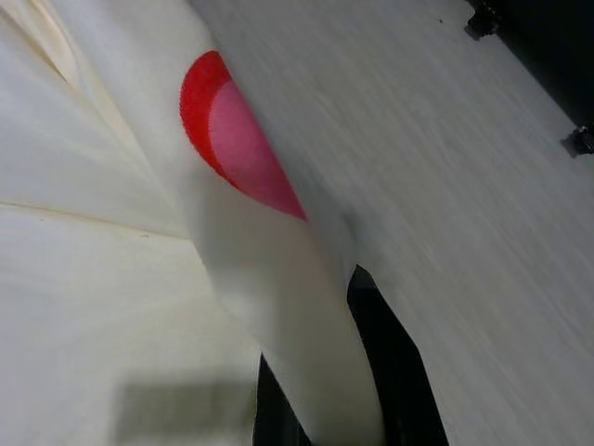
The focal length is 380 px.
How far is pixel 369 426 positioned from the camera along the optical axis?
0.061m

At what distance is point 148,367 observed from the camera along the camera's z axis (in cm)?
11.6

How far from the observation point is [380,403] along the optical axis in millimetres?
64
